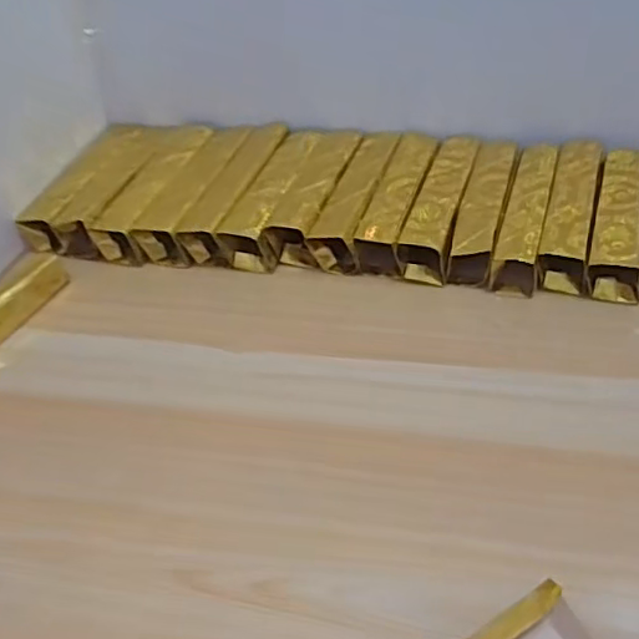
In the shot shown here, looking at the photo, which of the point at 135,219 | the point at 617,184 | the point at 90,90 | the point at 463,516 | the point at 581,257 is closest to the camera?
the point at 463,516

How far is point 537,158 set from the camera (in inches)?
19.02

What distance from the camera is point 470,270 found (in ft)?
1.413

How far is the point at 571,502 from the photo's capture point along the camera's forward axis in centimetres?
32.8

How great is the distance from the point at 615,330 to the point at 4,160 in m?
0.398

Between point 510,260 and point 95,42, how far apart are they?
350 mm

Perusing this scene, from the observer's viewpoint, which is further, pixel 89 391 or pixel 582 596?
pixel 89 391

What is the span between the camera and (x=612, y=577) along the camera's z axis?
0.294 m

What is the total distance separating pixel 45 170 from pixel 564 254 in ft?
1.176

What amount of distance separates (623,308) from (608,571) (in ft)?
0.551

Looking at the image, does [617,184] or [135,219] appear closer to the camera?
[617,184]

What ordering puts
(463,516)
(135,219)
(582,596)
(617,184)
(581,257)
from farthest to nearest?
1. (135,219)
2. (617,184)
3. (581,257)
4. (463,516)
5. (582,596)

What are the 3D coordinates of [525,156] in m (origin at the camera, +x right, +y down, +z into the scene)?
(0.144, -0.113, 0.488)

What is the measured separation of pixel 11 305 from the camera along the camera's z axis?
18.30 inches

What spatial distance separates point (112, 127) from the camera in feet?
1.951

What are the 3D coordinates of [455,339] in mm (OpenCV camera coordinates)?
(82, 12, 414)

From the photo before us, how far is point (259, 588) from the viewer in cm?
31.3

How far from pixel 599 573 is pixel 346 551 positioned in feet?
0.382

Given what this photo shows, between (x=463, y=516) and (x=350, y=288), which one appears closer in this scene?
(x=463, y=516)

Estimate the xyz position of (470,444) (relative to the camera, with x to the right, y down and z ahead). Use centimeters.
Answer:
(8.0, 6.6, 36.2)

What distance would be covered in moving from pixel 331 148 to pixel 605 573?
350 millimetres

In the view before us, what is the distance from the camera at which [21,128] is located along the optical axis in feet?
1.649

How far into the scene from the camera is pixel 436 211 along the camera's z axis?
0.450 meters
